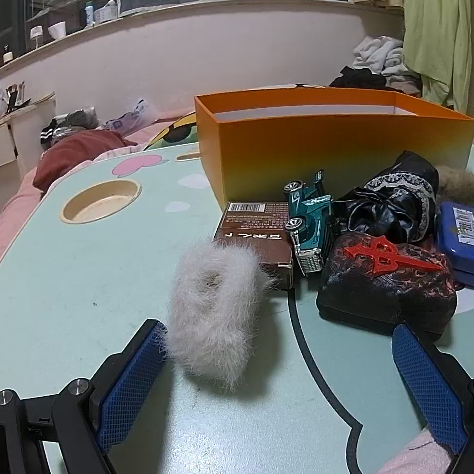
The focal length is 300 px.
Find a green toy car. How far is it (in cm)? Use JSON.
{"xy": [310, 221], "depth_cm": 14.7}
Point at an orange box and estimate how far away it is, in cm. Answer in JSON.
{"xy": [338, 139], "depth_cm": 18.4}
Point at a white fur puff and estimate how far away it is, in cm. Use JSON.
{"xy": [213, 305], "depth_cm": 10.1}
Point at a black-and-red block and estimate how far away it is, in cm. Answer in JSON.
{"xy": [387, 286], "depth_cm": 11.1}
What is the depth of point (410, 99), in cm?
28.7
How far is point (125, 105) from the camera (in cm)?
122.6
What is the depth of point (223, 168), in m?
0.174
